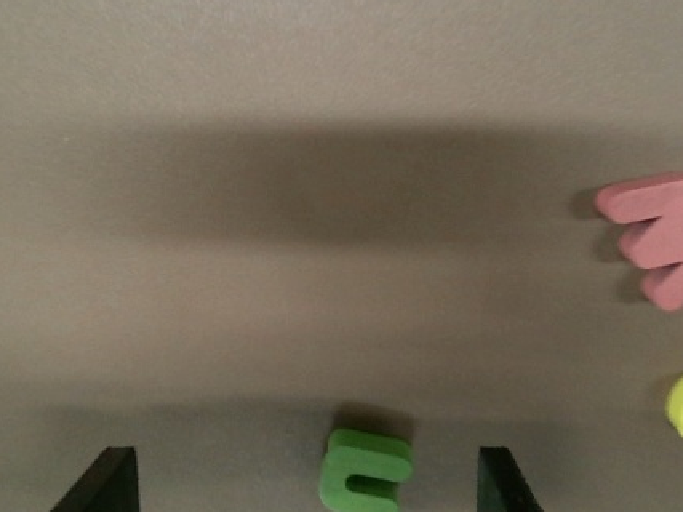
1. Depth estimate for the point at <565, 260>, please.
16.0 cm
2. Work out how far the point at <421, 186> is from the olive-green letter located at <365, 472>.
8.0 cm
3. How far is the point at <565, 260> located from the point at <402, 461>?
7.0 cm
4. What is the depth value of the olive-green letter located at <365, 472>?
17.3 cm
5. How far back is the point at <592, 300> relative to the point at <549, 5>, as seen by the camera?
2.4 cm
